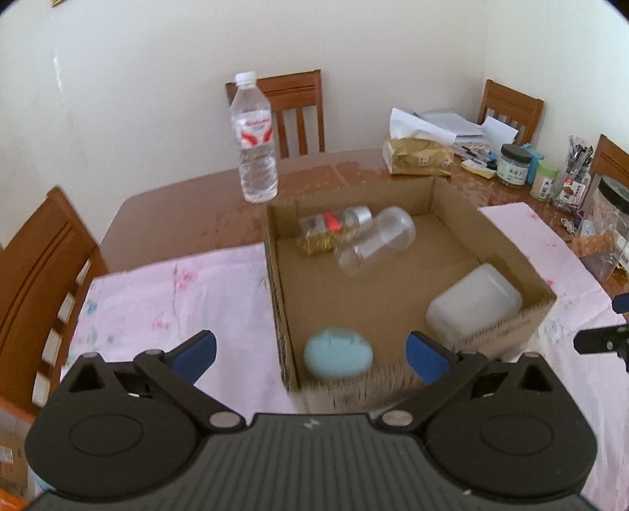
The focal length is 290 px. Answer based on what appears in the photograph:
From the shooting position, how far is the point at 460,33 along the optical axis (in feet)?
3.134

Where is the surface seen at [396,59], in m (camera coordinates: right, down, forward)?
(0.378, -0.917, 1.035)

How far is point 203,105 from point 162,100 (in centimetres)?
17.5

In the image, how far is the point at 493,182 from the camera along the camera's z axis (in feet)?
1.684

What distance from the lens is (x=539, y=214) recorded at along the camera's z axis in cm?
42.4

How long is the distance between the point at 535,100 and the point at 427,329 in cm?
130.0

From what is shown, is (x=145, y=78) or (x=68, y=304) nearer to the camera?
(x=68, y=304)

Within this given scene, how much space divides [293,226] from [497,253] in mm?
254

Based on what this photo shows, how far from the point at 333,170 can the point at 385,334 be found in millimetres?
390

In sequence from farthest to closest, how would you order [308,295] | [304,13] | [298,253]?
[304,13]
[298,253]
[308,295]

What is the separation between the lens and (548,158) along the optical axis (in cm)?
90.3

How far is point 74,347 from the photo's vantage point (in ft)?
0.911

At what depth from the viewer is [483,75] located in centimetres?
112.1

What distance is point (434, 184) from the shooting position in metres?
0.382

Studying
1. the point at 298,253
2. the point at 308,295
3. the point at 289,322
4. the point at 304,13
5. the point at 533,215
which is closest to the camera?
the point at 289,322

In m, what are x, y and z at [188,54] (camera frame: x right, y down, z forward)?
(-0.477, -0.817, 0.850)

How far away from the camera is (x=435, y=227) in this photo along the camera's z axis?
38.8 cm

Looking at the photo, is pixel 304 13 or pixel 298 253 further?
pixel 304 13

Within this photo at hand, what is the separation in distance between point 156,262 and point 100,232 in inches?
47.52

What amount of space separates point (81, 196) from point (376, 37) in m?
1.540

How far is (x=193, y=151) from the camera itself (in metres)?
1.125

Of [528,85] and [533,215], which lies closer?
[533,215]

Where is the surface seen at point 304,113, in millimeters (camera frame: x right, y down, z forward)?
(-29, -625, 1101)
